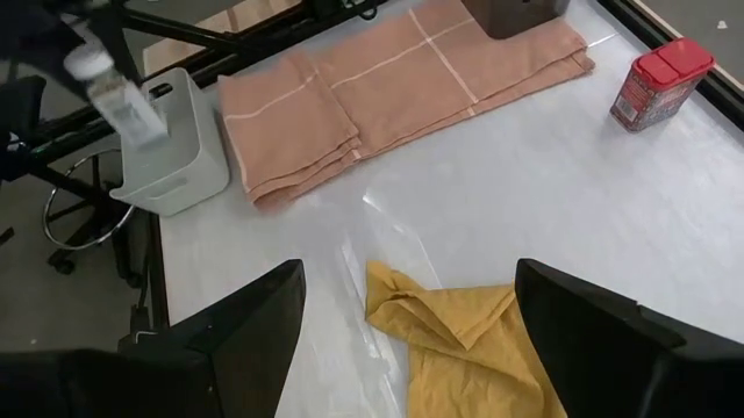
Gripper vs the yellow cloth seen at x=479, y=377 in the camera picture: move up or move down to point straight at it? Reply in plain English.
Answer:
In the camera picture, the vertical way to aim at the yellow cloth seen at x=479, y=377 is down.
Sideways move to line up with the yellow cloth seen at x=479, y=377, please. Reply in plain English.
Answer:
The arm's lateral step to align the jaws with the yellow cloth seen at x=479, y=377 is 8.9 centimeters to the right.
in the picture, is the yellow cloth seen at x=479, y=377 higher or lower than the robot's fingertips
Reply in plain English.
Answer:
The yellow cloth seen at x=479, y=377 is lower in the picture.
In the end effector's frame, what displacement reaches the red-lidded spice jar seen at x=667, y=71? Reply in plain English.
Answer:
Seen from the gripper's frame, the fingertips reach the red-lidded spice jar seen at x=667, y=71 by moving 28.5 centimeters to the right, 5.5 centimeters up and 31.5 centimeters forward.
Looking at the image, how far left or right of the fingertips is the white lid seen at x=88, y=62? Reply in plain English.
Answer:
For the fingers to line up with the white lid seen at x=88, y=62, the hand should shift 29.1 centimeters to the left.
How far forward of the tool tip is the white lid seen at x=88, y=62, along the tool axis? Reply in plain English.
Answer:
Looking down the gripper's axis, the fingertips are behind the white lid seen at x=88, y=62 by 29.1 centimeters.
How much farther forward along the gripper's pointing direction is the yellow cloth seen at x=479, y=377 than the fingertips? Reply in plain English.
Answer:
Depth-wise, along the approach, the yellow cloth seen at x=479, y=377 lies in front of the fingers by 19.8 centimeters.
